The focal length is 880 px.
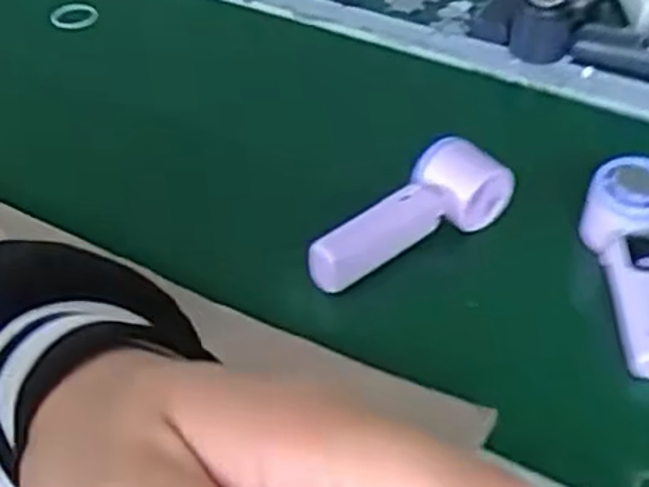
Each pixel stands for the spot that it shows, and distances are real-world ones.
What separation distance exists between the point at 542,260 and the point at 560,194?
0.094 m

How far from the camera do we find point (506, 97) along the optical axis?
85.9 cm

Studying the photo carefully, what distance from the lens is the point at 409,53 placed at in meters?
0.875

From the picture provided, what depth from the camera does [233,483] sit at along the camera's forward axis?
0.542 feet

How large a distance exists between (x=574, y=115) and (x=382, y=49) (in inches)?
8.00

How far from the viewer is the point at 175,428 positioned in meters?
0.172

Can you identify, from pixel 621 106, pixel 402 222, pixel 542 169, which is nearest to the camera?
pixel 402 222

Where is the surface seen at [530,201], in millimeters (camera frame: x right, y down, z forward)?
(218, -44, 932)

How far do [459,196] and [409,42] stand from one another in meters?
0.287

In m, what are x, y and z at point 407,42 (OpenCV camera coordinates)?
(0.083, -0.202, 0.880)

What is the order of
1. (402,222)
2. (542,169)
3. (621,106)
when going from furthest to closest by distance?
(542,169) > (621,106) > (402,222)

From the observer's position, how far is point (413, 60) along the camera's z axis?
87.8 cm

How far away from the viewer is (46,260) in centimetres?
27.7

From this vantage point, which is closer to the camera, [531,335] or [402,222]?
[402,222]

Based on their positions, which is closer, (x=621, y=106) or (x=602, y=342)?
(x=621, y=106)

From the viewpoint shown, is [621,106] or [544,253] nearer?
[621,106]

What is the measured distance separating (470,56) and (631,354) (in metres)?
0.401

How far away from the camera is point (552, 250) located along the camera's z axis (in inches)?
38.06

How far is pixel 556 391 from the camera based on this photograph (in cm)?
101.1

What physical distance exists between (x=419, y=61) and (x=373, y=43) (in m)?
0.054

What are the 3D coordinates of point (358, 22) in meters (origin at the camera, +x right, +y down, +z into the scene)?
(0.035, -0.230, 0.913)

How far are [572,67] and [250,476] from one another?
29.51 inches

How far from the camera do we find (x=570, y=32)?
830mm
